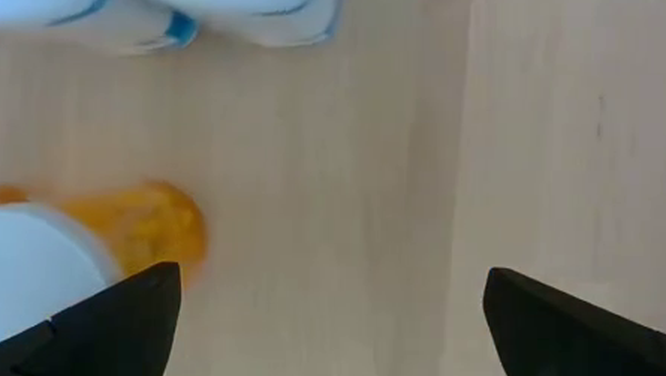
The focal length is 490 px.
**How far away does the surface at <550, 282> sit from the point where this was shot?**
About 298 mm

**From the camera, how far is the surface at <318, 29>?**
About 124 mm

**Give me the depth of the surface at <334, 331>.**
About 156 mm

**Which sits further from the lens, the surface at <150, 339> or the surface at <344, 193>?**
The surface at <344, 193>

